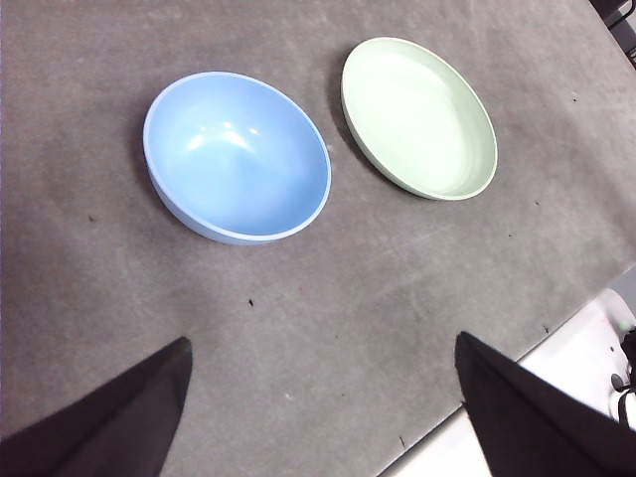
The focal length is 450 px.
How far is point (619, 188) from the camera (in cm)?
66.2
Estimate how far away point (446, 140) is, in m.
0.52
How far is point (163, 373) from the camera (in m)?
0.10
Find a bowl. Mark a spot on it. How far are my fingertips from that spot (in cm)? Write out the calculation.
Where the fingertips would meet: at (329, 347), depth ≈ 12.3 cm
Bowl: at (236, 156), depth ≈ 37.4 cm
Forward = object depth − fingertip depth = 37.4 − 12.3 = 25.1 cm
Right of the fingertips ≈ -7.5 cm
Down from the fingertips ≈ -9.8 cm
Total distance = √(forward² + right² + down²) = √(25.1² + (-7.5)² + (-9.8)²) = 28.0 cm
